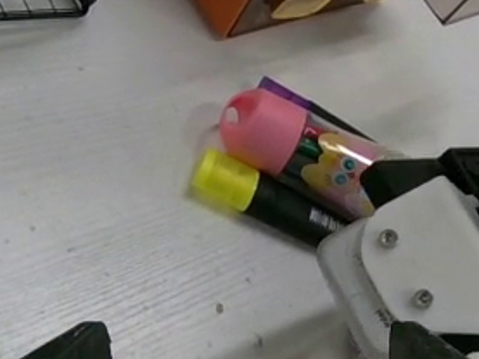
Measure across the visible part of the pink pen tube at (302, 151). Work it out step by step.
Physical span: about 4.0 cm
Opposite edges: (287, 183), (319, 117)
Span in pixels = sqrt((319 - 287)^2 + (183 - 117)^2) = 73 px
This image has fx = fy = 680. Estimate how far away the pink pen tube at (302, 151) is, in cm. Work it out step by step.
Depth = focal length * physical span / span in pixels = 680 * 4.0 / 73 = 37.3 cm
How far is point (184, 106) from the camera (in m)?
0.387
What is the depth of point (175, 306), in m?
0.334
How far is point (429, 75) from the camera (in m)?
0.503
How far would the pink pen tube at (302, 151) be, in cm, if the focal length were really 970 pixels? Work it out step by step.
Depth = focal length * physical span / span in pixels = 970 * 4.0 / 73 = 53.2 cm
